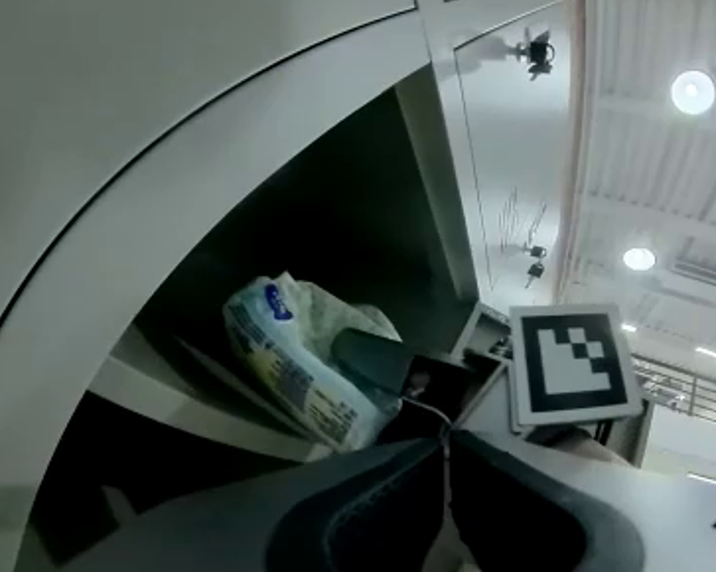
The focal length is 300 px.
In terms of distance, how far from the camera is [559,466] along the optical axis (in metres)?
0.06

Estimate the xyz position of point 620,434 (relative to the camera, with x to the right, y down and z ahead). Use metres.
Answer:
(0.287, 0.178, 0.229)

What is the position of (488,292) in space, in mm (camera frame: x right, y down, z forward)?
(155, 8, 333)

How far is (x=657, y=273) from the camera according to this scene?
3061 mm

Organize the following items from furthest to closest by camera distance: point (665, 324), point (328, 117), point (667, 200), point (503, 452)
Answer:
point (665, 324) > point (667, 200) > point (328, 117) > point (503, 452)

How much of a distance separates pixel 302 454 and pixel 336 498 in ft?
0.67

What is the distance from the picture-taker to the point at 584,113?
105.15 inches

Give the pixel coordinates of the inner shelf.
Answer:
(162,375)

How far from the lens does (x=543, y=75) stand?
28.9 centimetres

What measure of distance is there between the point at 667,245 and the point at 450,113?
5063mm

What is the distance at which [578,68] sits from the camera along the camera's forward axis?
7.063 ft

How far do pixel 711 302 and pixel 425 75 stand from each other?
17.919 feet

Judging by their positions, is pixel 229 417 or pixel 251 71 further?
pixel 229 417

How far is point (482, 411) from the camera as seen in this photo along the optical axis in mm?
133

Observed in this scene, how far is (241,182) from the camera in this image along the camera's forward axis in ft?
0.33

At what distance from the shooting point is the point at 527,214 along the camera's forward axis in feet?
1.27

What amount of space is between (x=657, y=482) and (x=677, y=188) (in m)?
4.83

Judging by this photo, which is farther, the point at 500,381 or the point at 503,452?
the point at 500,381
